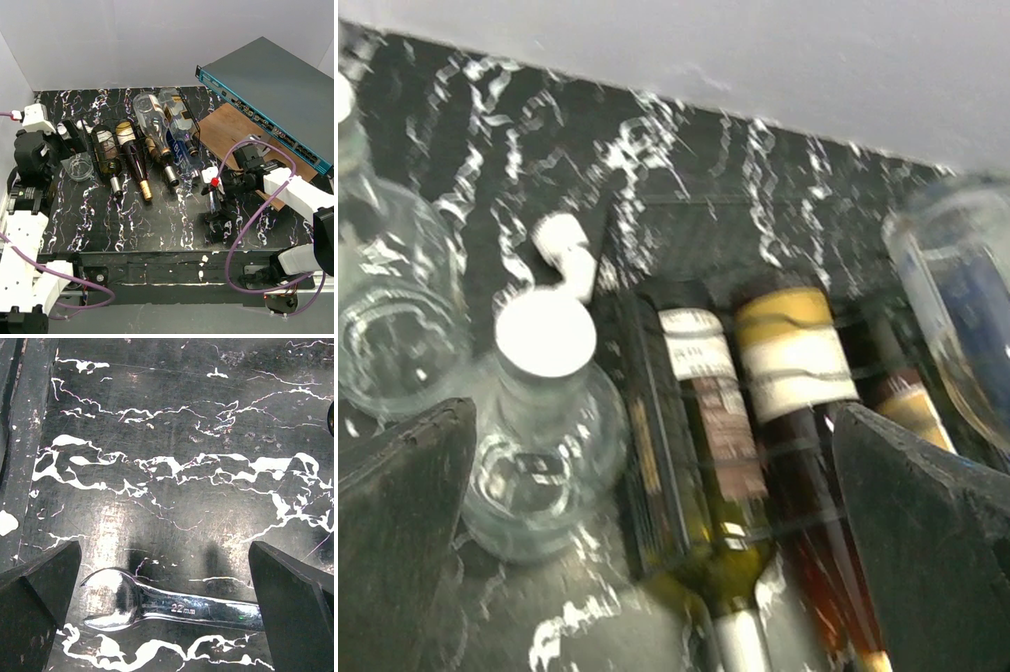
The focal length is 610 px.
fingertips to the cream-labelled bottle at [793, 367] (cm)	27.5
